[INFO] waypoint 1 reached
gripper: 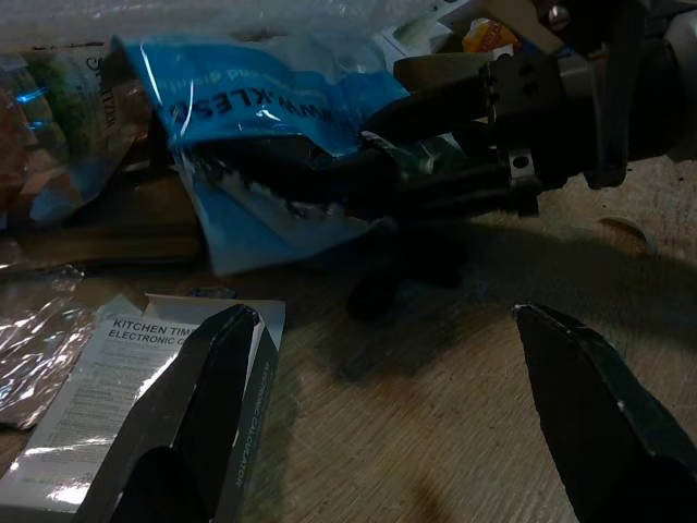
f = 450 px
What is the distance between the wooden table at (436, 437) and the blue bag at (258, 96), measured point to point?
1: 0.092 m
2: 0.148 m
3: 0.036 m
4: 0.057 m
2
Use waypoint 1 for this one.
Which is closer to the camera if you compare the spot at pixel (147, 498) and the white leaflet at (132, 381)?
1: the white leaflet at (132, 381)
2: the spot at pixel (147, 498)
2
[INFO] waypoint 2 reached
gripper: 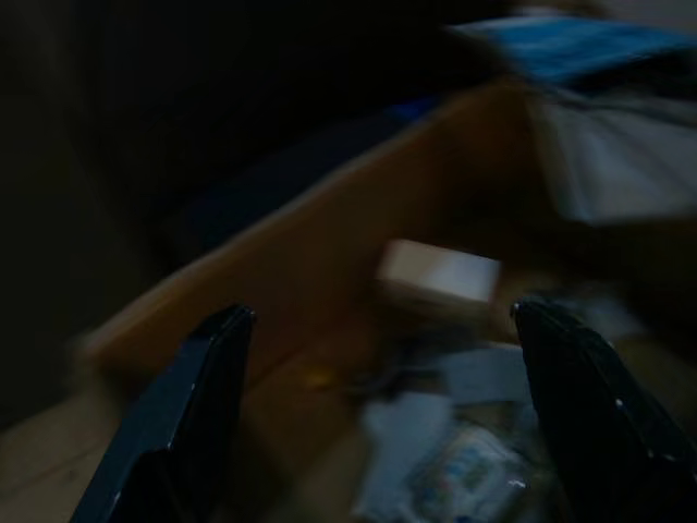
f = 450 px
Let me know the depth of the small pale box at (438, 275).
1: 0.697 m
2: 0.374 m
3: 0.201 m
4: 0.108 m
2
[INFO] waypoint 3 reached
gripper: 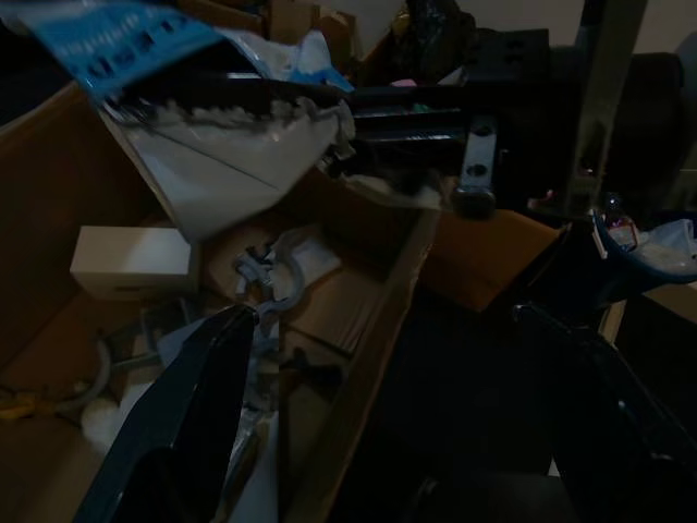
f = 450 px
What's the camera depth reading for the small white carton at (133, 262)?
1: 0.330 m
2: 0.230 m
1
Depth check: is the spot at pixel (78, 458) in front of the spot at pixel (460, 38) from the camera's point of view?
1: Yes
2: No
1
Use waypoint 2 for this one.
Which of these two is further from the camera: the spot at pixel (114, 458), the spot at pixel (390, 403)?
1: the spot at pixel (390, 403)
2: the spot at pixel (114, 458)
1
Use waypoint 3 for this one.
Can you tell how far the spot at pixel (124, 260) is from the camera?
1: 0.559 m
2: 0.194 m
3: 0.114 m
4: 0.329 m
4
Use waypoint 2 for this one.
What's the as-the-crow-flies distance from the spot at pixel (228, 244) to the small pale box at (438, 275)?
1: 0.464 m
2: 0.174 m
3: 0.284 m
2
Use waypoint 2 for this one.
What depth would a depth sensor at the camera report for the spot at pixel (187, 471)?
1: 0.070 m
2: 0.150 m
1
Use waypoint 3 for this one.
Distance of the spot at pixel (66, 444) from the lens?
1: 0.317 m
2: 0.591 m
1
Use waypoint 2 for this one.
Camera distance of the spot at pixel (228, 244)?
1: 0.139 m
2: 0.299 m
2
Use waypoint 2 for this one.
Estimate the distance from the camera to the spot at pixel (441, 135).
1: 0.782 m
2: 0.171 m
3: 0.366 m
3
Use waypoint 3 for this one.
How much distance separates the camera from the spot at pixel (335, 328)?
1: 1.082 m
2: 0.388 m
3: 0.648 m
2
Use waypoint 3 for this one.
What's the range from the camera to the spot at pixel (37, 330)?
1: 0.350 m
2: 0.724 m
1
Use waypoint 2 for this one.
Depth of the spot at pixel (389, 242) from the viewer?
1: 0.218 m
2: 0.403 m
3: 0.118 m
2
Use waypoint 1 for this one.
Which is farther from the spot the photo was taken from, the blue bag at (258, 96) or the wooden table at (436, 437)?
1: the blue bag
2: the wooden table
1
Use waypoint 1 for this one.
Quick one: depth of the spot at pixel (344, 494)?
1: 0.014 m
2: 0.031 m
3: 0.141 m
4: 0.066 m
3
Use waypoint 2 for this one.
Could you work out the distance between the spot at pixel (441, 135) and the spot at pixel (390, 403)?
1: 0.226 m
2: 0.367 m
1
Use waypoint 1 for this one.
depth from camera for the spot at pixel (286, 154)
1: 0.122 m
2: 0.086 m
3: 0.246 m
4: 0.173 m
4
